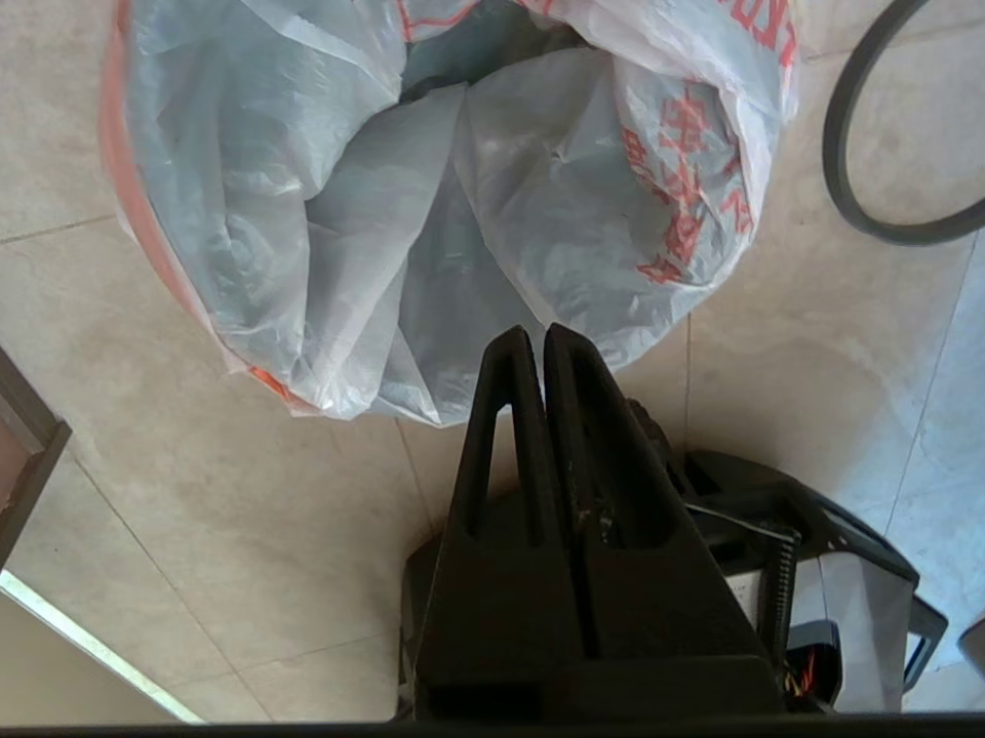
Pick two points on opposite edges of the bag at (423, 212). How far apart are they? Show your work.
Physical span ≈ 25.3 cm
Edge pixels: (123, 212), (759, 212)
Span in pixels = 759 − 123 = 636 px
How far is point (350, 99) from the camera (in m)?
0.331
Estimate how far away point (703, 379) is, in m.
0.729
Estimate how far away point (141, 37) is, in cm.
21.3
